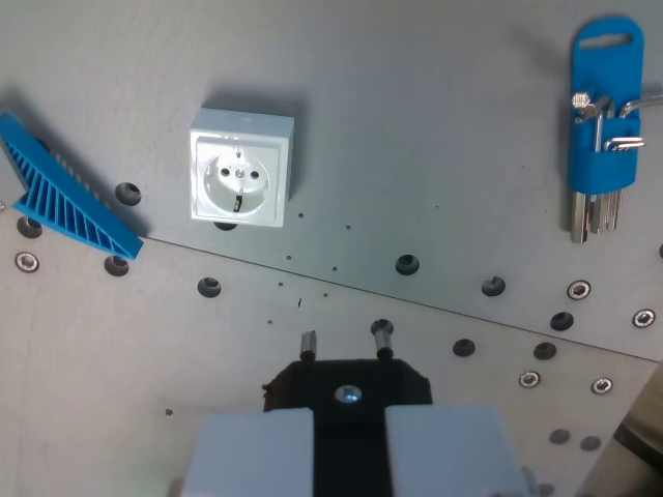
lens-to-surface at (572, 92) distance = 41.5 cm.
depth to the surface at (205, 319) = 49.8 cm.
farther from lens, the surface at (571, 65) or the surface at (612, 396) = The surface at (612, 396).
